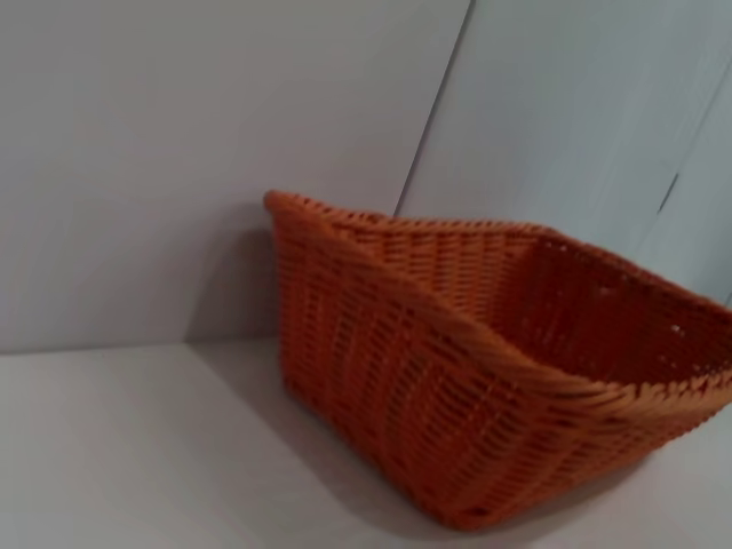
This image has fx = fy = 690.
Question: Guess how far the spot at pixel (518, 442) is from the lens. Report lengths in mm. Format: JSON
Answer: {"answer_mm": 255}

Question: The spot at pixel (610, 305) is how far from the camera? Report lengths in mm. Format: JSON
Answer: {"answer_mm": 492}

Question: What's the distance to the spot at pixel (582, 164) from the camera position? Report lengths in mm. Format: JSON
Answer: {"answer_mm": 582}

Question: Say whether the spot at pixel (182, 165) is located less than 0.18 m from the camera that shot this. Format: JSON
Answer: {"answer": false}

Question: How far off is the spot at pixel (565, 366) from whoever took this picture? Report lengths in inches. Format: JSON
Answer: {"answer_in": 20.1}

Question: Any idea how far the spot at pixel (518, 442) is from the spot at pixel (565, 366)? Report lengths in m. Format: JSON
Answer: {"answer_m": 0.272}

